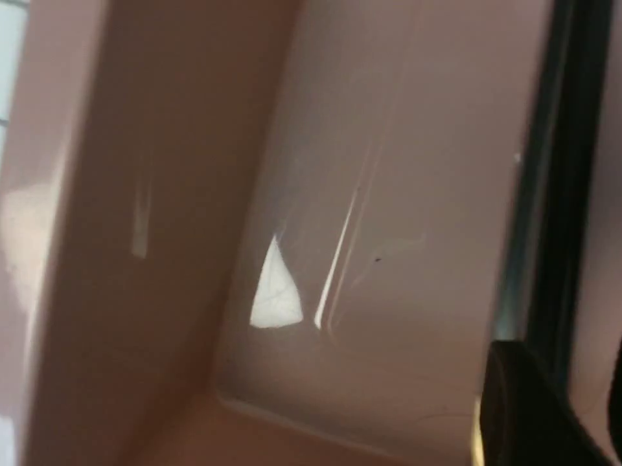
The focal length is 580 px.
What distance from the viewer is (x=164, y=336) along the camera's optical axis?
0.180m

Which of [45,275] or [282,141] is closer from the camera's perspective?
[45,275]

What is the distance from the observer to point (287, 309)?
0.219 metres

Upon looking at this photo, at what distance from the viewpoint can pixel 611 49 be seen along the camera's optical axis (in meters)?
0.190

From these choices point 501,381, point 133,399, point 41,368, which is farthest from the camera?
point 133,399

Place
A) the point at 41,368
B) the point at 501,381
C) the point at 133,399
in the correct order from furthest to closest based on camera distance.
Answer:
the point at 133,399, the point at 41,368, the point at 501,381

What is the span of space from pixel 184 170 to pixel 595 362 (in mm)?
161

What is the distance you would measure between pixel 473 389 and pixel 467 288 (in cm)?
3.9

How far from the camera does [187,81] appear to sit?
147 mm

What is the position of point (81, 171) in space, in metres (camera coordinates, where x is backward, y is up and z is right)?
(-0.121, 0.012, -0.046)

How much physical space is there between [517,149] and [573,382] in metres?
0.090

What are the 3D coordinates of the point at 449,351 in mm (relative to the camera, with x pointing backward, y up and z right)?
(-215, -44, 52)

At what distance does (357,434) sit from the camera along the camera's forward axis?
22.5 centimetres

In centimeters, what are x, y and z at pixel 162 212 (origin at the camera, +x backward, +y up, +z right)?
(-15.6, 0.5, -3.9)

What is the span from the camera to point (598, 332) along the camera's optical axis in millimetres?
208

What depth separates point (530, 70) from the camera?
19.4 cm

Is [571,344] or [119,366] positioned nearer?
[119,366]

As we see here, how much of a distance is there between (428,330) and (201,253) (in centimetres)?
8.8

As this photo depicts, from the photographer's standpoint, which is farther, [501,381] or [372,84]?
[372,84]

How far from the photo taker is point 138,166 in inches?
5.46

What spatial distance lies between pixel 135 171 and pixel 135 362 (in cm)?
5.9

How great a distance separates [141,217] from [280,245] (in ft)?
0.249

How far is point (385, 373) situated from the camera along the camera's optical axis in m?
0.219
